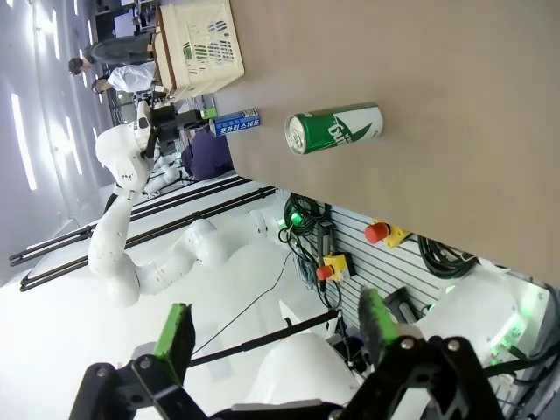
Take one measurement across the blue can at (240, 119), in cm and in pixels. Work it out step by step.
True size ≈ 12.8 cm
Edges: (213, 127), (259, 115)
Size in the image = sqrt((259 - 213)^2 + (127 - 115)^2) = 48 px
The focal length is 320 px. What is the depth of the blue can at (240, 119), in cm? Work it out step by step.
Distance = focal length * true size / size in the image = 320 * 12.8 / 48 = 85.3 cm
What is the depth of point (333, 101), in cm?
51.0
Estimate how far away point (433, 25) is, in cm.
28.0
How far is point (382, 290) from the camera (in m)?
0.796
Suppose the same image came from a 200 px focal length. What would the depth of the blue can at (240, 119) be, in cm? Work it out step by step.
Distance = focal length * true size / size in the image = 200 * 12.8 / 48 = 53.3 cm
